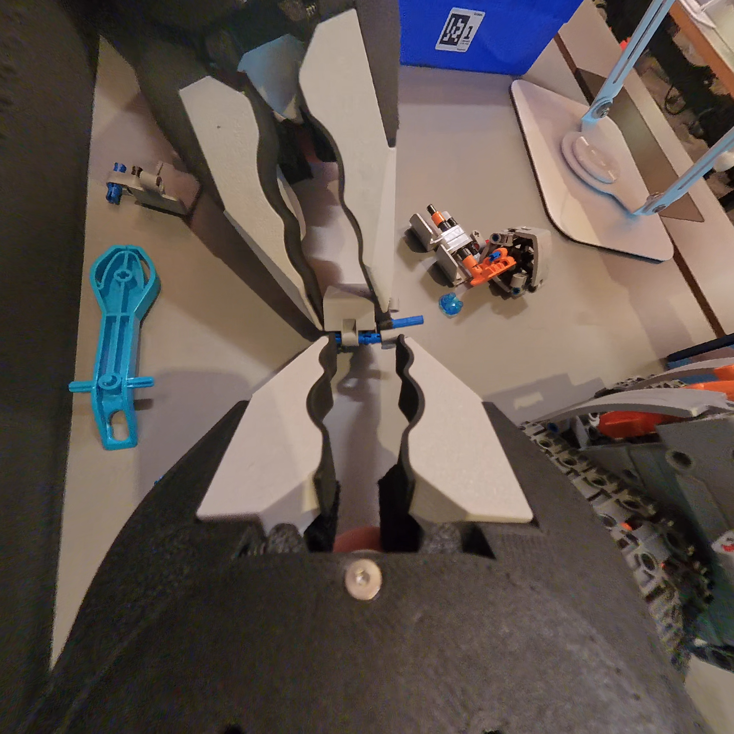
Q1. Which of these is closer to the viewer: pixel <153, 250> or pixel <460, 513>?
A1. pixel <460, 513>

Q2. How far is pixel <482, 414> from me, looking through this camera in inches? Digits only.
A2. 3.5

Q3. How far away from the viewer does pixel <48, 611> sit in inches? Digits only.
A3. 4.2

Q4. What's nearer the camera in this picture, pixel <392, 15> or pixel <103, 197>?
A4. pixel <392, 15>

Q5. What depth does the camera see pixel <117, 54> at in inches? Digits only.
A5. 7.8

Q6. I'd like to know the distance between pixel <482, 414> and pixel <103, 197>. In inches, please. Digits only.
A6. 8.5

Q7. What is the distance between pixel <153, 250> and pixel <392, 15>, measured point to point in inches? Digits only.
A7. 5.8

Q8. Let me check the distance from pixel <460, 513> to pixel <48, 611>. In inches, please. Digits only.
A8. 5.8

